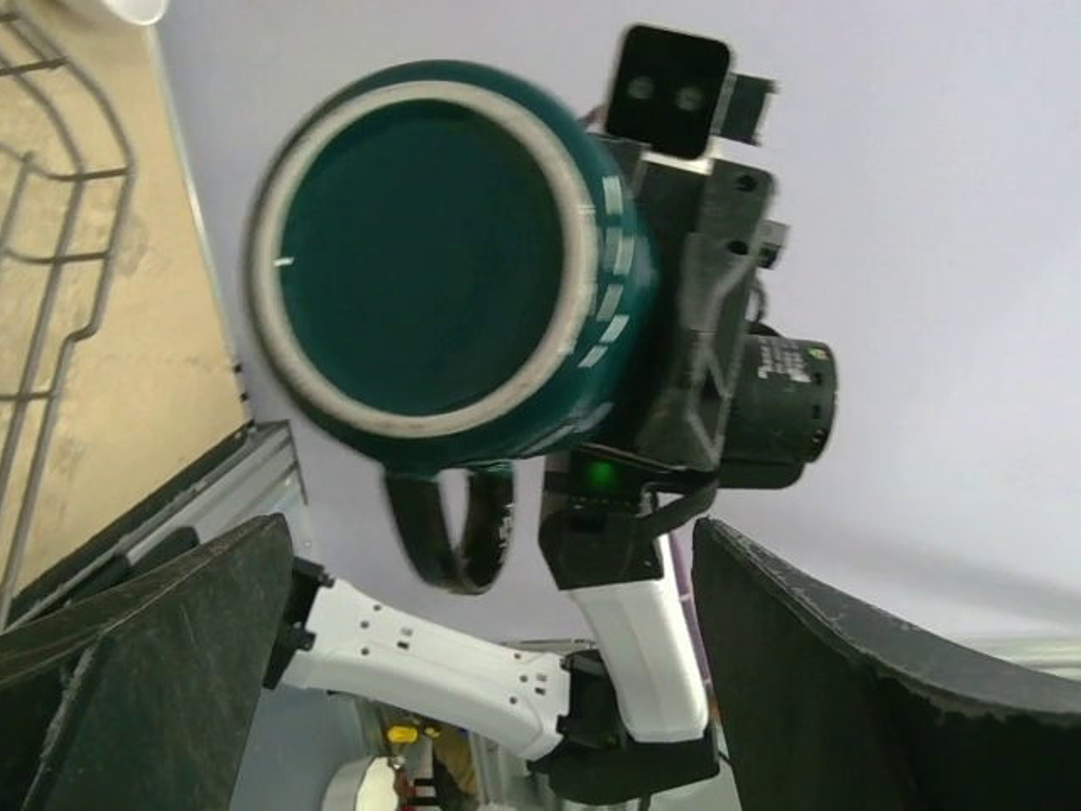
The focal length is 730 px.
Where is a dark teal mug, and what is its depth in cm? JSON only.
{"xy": [453, 279], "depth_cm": 13.6}
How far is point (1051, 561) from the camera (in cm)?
70.3
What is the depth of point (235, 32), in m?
0.654
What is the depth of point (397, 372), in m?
0.136
